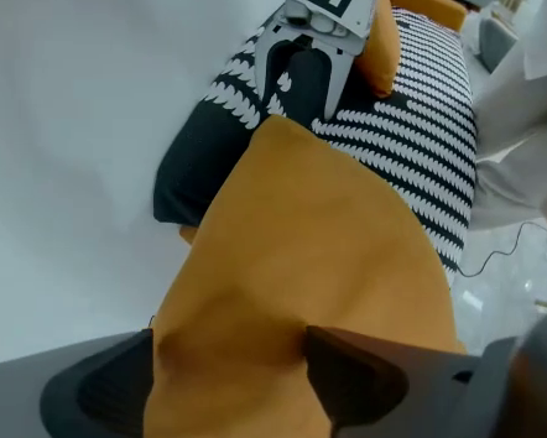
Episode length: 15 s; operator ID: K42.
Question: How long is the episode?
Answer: The episode is 15 s long.

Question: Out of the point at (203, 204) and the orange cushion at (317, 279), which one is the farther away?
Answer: point at (203, 204)

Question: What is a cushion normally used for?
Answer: It is used to make sitting or leaning more comfortable.

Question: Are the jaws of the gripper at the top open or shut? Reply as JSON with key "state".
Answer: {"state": "open"}

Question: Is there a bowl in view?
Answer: No, there is no bowl in view.

